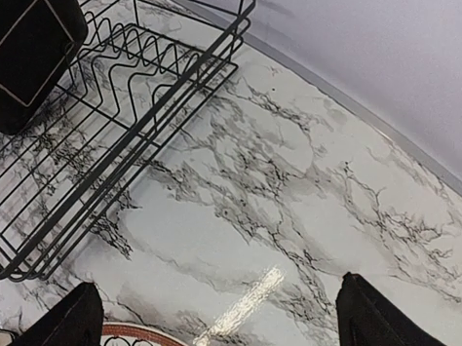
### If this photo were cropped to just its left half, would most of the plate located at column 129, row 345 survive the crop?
Yes

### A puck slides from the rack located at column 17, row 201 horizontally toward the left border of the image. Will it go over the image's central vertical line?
No

